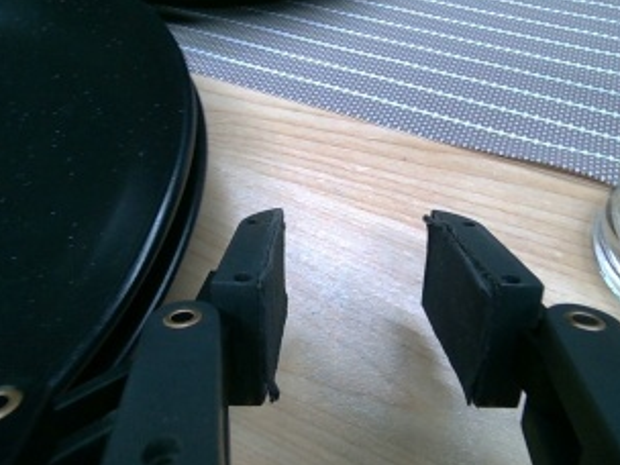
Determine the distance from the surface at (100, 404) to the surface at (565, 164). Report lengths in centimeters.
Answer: 15.0 cm.
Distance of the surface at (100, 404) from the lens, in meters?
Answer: 0.063 m.
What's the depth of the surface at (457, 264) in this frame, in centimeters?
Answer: 8.3 cm.
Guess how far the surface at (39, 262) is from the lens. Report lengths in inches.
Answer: 4.6 in.
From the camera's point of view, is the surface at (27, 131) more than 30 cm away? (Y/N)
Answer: N.
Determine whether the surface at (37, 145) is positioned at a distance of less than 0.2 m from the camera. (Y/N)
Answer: Y.
